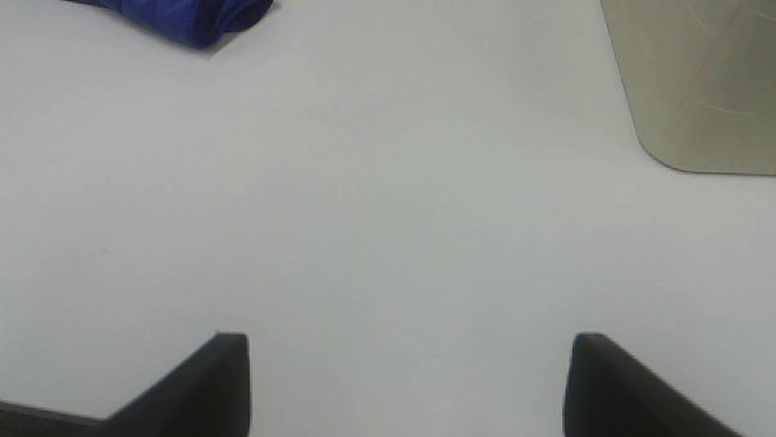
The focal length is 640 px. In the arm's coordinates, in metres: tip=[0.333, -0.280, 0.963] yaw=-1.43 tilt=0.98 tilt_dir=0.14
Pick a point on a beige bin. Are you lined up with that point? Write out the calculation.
Beige bin: pixel (726, 82)
Going straight down, the gripper lands: below the picture
Offset right in the picture ≈ 0.166 m
Offset up in the picture ≈ 0.201 m
Picture right, in the arm's axes = (cos(yaw), sin(yaw)) = (cos(-1.43), sin(-1.43)) = (0.140, -0.990)
Picture up, in the arm's axes = (-sin(yaw), cos(yaw)) = (0.990, 0.140)
Move = offset right × picture right + offset up × picture up = 0.166 × (0.140, -0.990) + 0.201 × (0.990, 0.140) = (0.222, -0.136) m
Goal = tip + move = (0.333, -0.280) + (0.222, -0.136) = (0.555, -0.416) m
Distance to move = √(0.222² + (-0.136)²) = 0.260 m
Lined up (within 0.02 m)? 0.260 ≥ 0.02, so no
